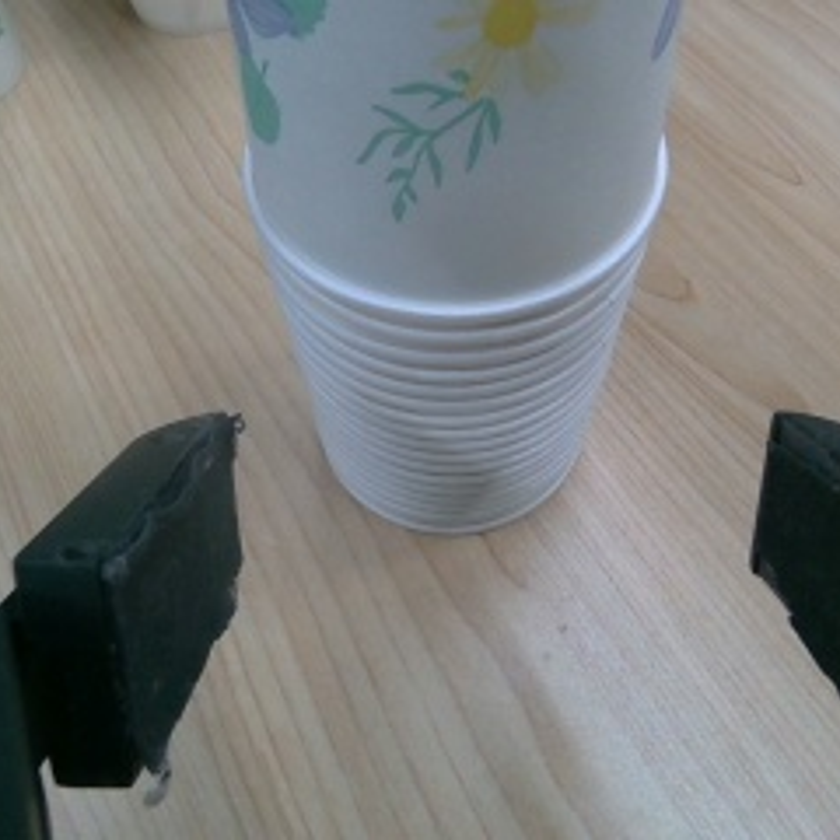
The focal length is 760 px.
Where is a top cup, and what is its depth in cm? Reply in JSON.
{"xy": [456, 117], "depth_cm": 8.9}
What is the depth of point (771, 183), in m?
0.25
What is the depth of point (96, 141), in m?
0.27
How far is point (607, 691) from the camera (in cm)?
17.7
